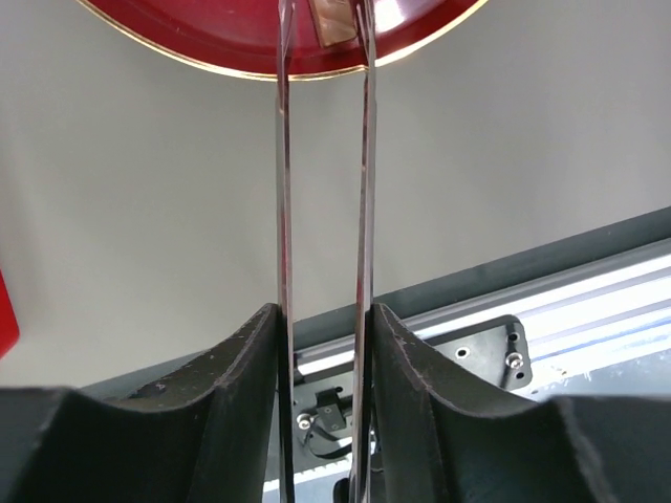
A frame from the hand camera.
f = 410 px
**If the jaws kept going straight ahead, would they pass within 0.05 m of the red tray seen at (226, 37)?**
no

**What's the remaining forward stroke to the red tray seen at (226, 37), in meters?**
0.151 m

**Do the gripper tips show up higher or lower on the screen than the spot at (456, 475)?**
higher

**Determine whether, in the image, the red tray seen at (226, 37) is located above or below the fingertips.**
above

